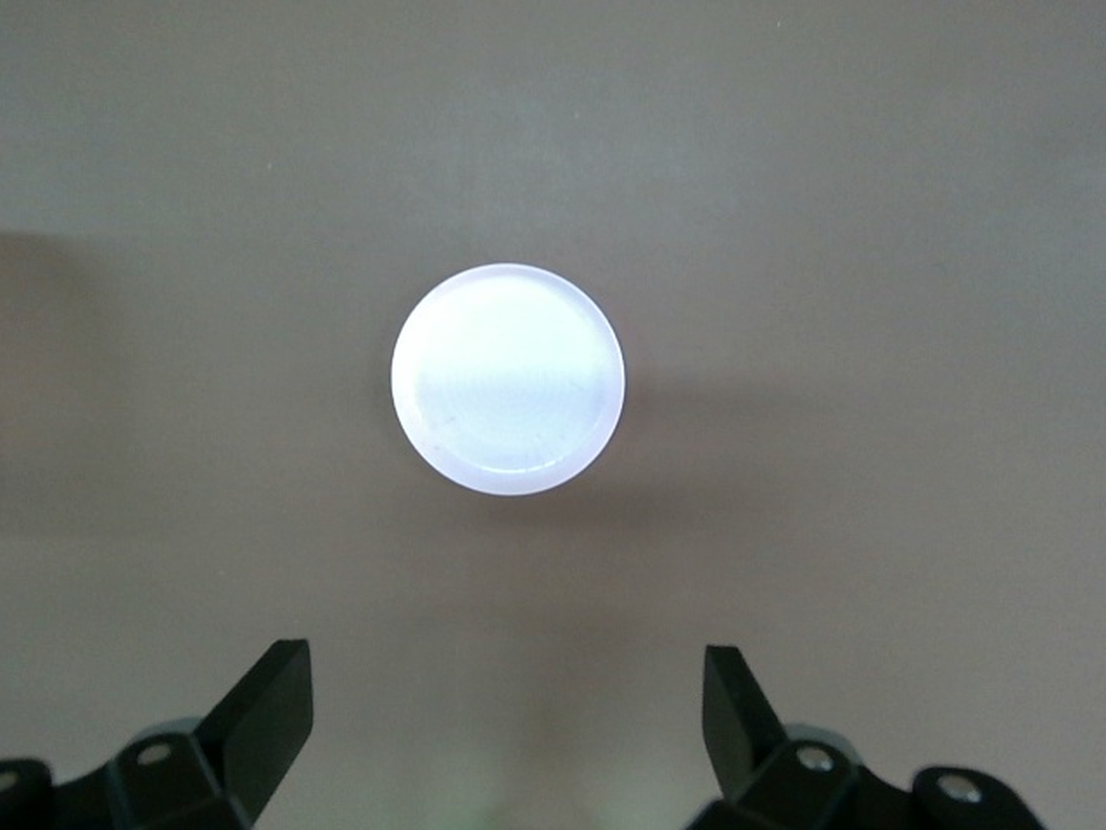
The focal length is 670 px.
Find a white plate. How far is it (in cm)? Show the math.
Pixel: (505, 379)
Edge pixels: (425, 296), (591, 463)
Size in the image = √((591 − 425)² + (463 − 296)²) = 235 px
Actual size ≈ 18.7 cm
Distance from the camera = focal length × actual size ÷ size in the image = 670 × 18.7 ÷ 235 = 53.3 cm
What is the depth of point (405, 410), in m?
0.542
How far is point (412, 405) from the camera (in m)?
0.547
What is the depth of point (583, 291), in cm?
52.6
